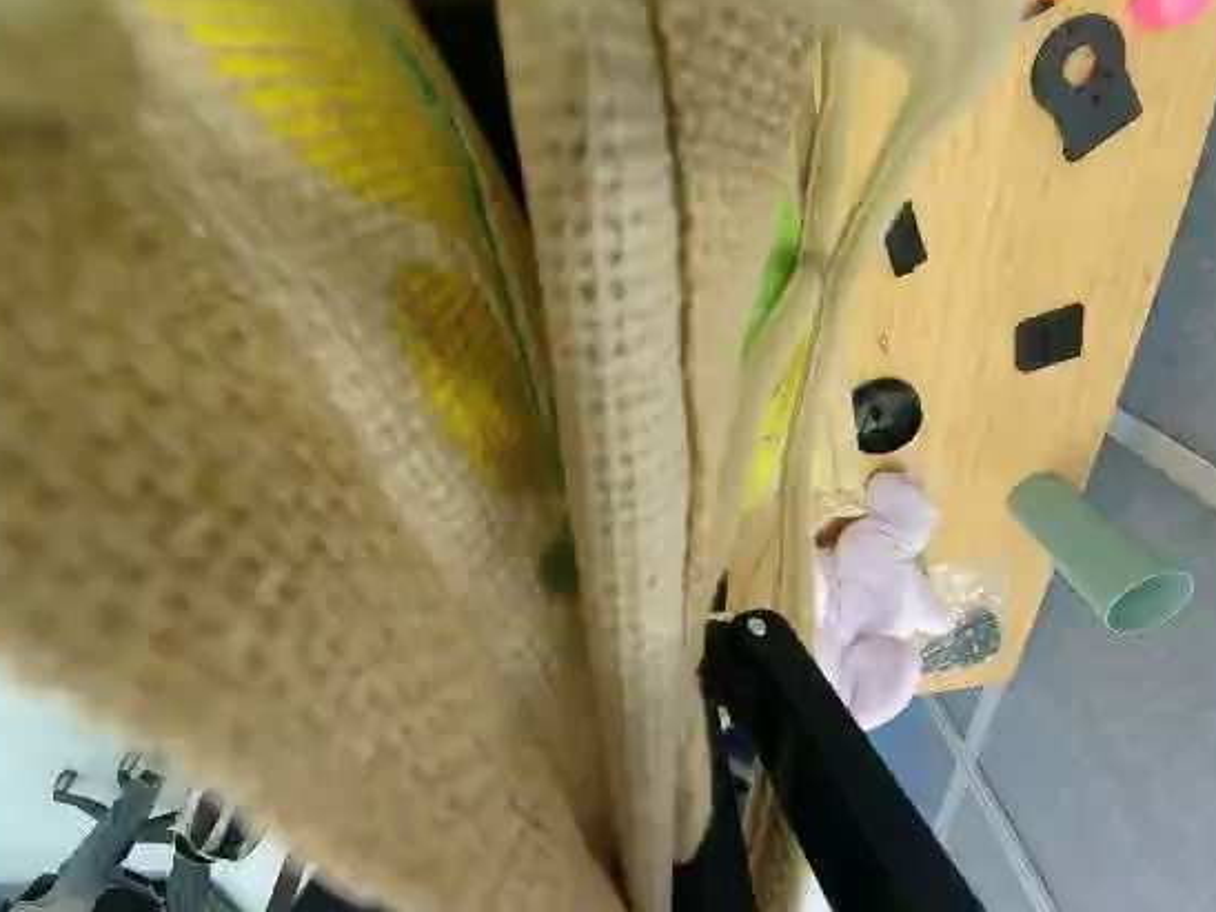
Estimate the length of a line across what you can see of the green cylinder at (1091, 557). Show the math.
Physical size: about 7.3 cm
Edge pixels: (1072, 584), (1115, 527)
Apparent size = sqrt((1115 - 1072)^2 + (584 - 527)^2) = 71 px
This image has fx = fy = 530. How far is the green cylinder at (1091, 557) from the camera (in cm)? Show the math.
Depth = focal length * physical size / apparent size = 530 * 7.3 / 71 = 54.5 cm
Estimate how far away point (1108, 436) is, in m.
0.65
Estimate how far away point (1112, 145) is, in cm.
46.1
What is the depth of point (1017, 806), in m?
0.98
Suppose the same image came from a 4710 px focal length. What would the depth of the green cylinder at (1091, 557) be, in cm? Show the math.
Depth = focal length * physical size / apparent size = 4710 * 7.3 / 71 = 484.3 cm
